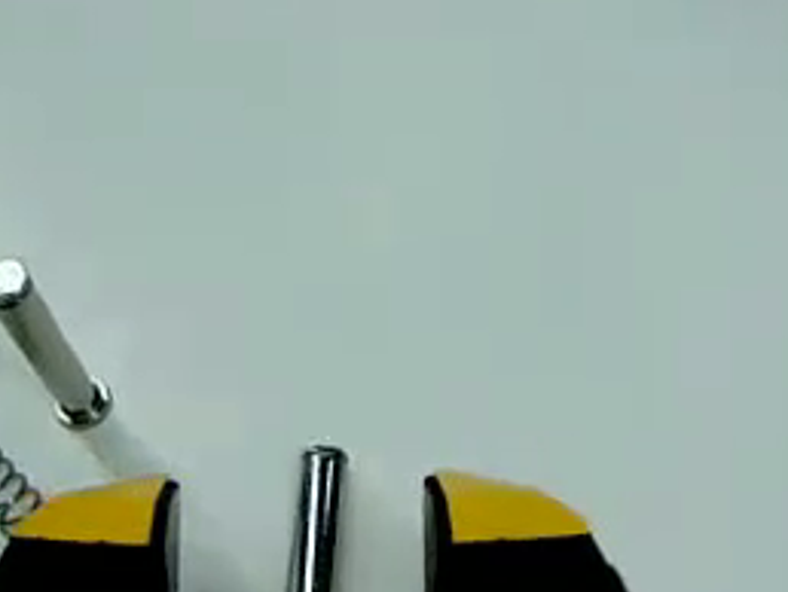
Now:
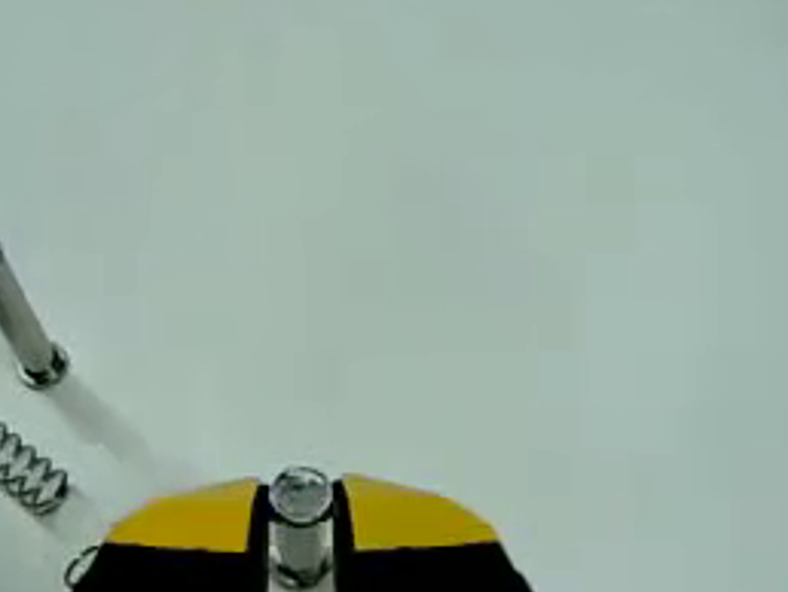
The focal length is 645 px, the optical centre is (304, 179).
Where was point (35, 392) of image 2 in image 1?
[71, 433]
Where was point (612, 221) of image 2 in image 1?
[731, 274]
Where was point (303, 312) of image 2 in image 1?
[381, 365]
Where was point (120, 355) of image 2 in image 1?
[168, 398]
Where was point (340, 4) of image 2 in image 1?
[442, 9]
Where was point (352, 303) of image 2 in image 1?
[437, 358]
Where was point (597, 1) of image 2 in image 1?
[715, 18]
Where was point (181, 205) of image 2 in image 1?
[253, 229]
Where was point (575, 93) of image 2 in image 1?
[695, 121]
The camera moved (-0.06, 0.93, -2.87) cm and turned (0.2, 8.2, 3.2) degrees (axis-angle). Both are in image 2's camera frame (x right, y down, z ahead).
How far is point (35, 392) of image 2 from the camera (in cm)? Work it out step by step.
Match in image 1: (71, 433)
Lens distortion: too large to triangulate
Depth ~ 18.1 cm
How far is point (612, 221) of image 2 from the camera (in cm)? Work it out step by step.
Match in image 1: (731, 274)
Lens distortion: too large to triangulate
Depth ~ 23.4 cm
